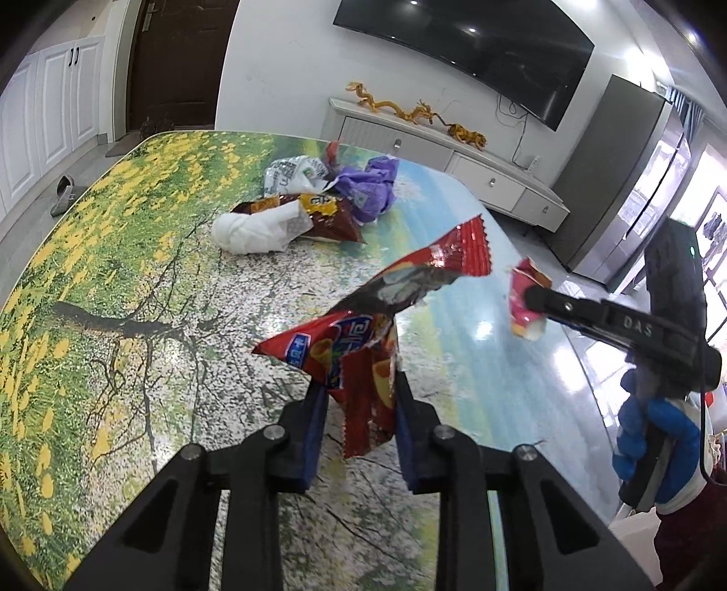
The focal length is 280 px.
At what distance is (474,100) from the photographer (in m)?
1.201

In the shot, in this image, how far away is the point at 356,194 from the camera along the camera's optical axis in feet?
0.753

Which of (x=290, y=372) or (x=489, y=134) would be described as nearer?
(x=290, y=372)

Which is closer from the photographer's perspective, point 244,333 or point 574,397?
point 244,333

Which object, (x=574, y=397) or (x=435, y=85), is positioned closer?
(x=574, y=397)

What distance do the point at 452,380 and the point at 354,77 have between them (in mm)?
1506

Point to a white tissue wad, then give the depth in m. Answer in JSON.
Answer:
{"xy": [251, 232], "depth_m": 0.178}

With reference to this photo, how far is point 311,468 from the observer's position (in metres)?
0.074

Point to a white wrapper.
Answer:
(291, 170)

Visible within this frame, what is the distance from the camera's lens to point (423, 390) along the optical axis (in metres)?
0.167

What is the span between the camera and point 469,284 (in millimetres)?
257

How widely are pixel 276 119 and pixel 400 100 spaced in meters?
0.673

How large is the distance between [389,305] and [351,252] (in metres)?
0.139

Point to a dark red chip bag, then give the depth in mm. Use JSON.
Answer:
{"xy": [326, 217], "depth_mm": 210}

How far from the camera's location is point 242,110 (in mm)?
1101

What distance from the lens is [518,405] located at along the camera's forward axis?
179 mm

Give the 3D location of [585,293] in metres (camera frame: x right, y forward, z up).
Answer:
(1.708, 1.607, 0.101)

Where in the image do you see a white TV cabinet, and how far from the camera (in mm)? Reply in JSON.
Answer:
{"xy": [445, 155], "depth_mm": 1218}

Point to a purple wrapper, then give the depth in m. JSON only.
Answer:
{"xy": [367, 186], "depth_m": 0.227}

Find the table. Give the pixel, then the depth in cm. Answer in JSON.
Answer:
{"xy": [136, 273], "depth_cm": 15.3}

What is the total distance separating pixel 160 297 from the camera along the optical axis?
0.150 m

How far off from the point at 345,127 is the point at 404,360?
1.194m

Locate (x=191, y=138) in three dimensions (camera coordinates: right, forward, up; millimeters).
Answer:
(-262, 318, 262)
